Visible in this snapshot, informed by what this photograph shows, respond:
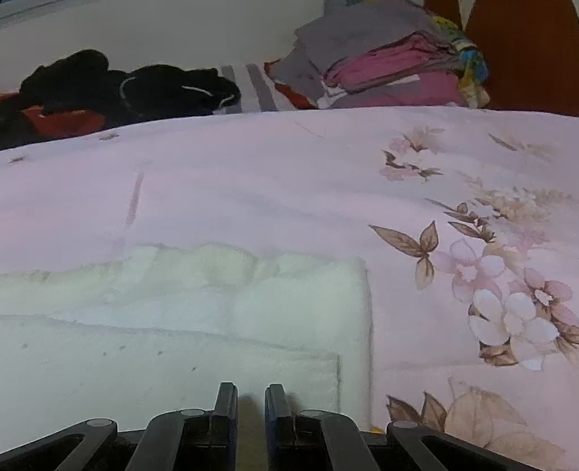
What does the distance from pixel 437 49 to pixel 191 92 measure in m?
0.744

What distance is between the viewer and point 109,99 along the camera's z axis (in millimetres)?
1087

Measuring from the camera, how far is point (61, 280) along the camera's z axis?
0.237 m

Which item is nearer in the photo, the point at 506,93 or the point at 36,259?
the point at 36,259

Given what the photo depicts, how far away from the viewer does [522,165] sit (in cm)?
38.0

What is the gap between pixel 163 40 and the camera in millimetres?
1622

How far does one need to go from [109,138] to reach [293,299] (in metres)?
0.303

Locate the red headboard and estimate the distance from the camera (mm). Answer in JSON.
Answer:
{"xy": [533, 28], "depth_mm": 1021}

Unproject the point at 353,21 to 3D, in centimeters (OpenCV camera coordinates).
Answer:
(23.7, -76.5, 137.0)

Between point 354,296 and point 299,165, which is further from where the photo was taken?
point 299,165

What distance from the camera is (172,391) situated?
17.5cm

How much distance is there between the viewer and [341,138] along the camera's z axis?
15.55 inches

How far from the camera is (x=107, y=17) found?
4.954ft

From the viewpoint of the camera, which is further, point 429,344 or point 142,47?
point 142,47

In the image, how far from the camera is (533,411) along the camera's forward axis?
17.6 cm

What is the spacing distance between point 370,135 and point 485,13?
4.061 ft

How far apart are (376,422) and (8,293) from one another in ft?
0.758

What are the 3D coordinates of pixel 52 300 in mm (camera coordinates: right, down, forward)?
(-141, 36, 223)
